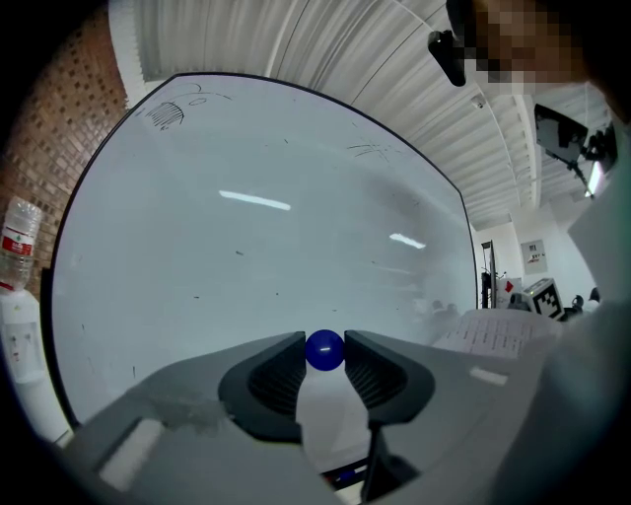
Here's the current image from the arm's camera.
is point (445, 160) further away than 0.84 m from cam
yes
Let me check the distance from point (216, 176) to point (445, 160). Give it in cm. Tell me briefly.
Taking depth into account, point (216, 176) and point (445, 160) are 228.3 cm apart.
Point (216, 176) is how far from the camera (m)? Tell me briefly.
The camera is separated from point (216, 176) by 0.166 m.
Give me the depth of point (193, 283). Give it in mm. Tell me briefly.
The distance from the camera to point (193, 283) is 139 mm.
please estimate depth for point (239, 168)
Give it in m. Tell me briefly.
Point (239, 168) appears at a camera distance of 0.179 m.
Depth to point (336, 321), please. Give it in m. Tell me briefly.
In this image, the depth of point (336, 321) is roughly 0.192 m.
